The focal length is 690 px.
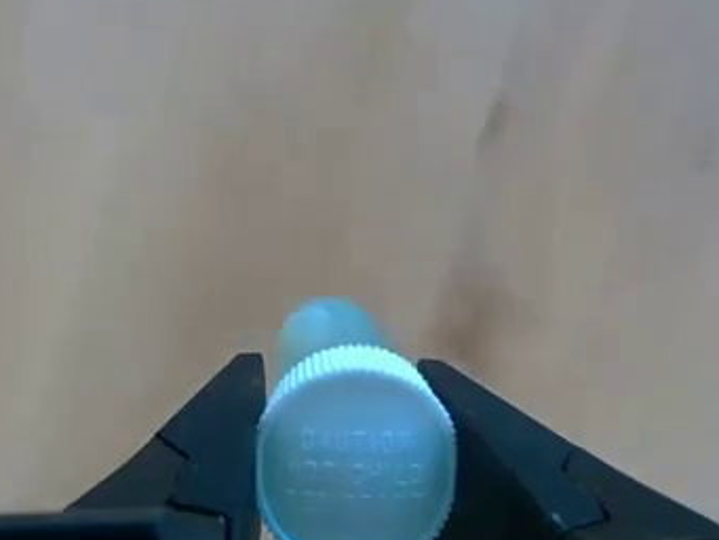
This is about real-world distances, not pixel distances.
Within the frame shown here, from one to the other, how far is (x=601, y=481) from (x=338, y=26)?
23.7cm

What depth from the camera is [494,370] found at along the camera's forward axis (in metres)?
0.29

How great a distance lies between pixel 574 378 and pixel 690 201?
87 millimetres

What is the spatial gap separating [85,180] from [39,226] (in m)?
0.03

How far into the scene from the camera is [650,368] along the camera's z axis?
297mm

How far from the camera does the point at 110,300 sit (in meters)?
0.27

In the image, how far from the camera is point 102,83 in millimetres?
261

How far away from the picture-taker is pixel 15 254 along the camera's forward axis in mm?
260

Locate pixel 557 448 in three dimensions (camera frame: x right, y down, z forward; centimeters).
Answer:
(2.1, 1.9, 7.6)

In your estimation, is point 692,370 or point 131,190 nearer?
point 131,190

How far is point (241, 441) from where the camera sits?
0.07 m

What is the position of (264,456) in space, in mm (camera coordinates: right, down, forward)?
(-11, 22, 78)

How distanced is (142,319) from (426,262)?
0.386 ft

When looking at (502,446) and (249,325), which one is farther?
(249,325)

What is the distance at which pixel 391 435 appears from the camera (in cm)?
8.1

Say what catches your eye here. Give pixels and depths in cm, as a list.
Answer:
- small bottle [344, 444]: 8.0 cm

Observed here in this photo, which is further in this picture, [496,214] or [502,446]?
[496,214]

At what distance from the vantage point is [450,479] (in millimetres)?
83
